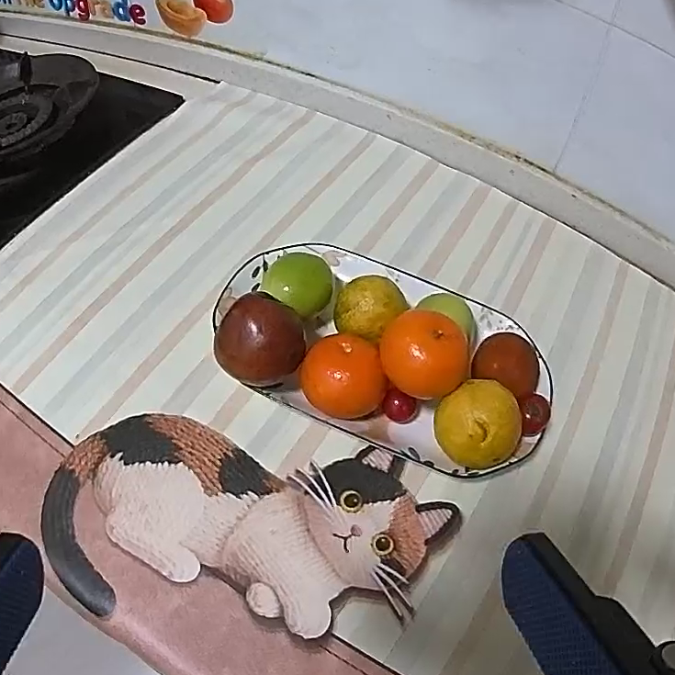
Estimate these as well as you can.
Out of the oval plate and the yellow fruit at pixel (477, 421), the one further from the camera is the oval plate.
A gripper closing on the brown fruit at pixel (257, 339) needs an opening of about 61 mm.
